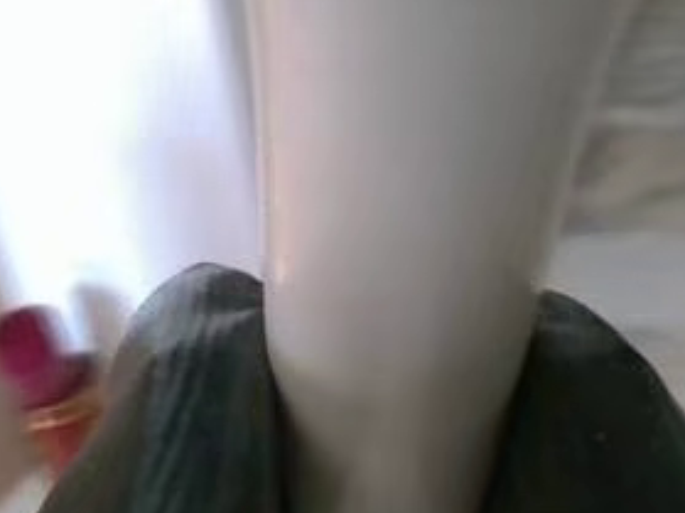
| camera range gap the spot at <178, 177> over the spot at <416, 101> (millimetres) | 874 |
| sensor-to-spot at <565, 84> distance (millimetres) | 64 |
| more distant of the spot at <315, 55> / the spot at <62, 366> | spot at <62, 366> |
